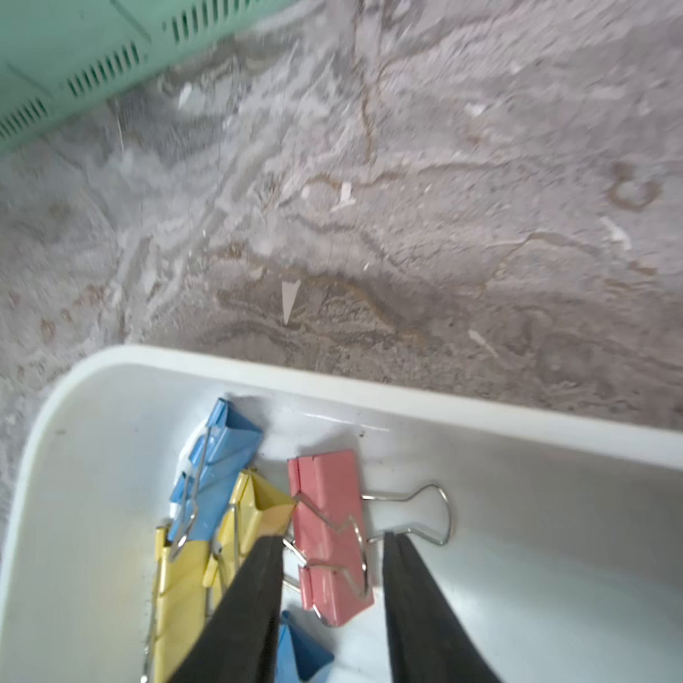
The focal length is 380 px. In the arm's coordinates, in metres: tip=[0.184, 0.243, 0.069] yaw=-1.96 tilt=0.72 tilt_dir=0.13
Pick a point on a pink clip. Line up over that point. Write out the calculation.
Pink clip: at (324, 490)
Where the gripper would land: (396, 500)
Error right in the picture ≈ -0.023 m
Error up in the picture ≈ 0.004 m
Picture right, in the arm's axes = (cos(yaw), sin(yaw)) = (cos(-1.96), sin(-1.96)) = (-0.379, -0.925)
Picture up, in the arm's axes = (-sin(yaw), cos(yaw)) = (0.925, -0.379)
Move = error right × picture right + error up × picture up = -0.023 × (-0.379, -0.925) + 0.004 × (0.925, -0.379) = (0.012, 0.020) m
New position = tip + move = (0.184, 0.243) + (0.012, 0.020) = (0.196, 0.263) m
Distance to move = √(0.012² + 0.020²) = 0.023 m
Lined up before the move (within 0.02 m)? 0.023 ≥ 0.02, so no
